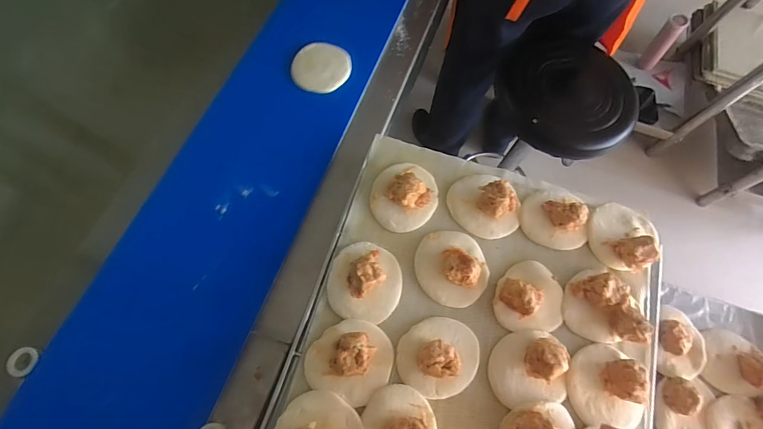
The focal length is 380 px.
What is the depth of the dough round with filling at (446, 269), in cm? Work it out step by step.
Edges: (453, 231), (453, 308)
Actual size ≈ 9.1 cm
Size in the image = 308 - 231 = 77 px
Distance from the camera = focal length * actual size / size in the image = 380 * 9.1 / 77 = 44.9 cm
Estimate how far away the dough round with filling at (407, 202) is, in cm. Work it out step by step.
Edges: (403, 162), (403, 233)
Actual size ≈ 8.9 cm
Size in the image = 233 - 162 = 71 px
Distance from the camera = focal length * actual size / size in the image = 380 * 8.9 / 71 = 47.6 cm
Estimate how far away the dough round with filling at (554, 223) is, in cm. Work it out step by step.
Edges: (519, 219), (588, 219)
Actual size ≈ 8.8 cm
Size in the image = 588 - 519 = 69 px
Distance from the camera = focal length * actual size / size in the image = 380 * 8.8 / 69 = 48.5 cm
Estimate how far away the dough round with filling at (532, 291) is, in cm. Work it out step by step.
Edges: (527, 260), (527, 329)
Actual size ≈ 8.1 cm
Size in the image = 329 - 260 = 69 px
Distance from the camera = focal length * actual size / size in the image = 380 * 8.1 / 69 = 44.6 cm
